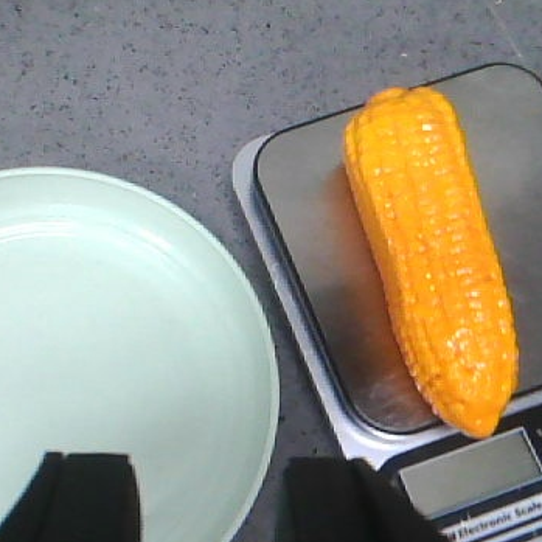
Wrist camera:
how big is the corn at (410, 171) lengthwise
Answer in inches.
It's 5 inches long.

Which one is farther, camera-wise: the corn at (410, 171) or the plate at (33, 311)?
The plate, I'd say.

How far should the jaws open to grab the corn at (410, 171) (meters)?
It's about 0.04 meters across.

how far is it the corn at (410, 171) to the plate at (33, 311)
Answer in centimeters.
approx 17 centimeters

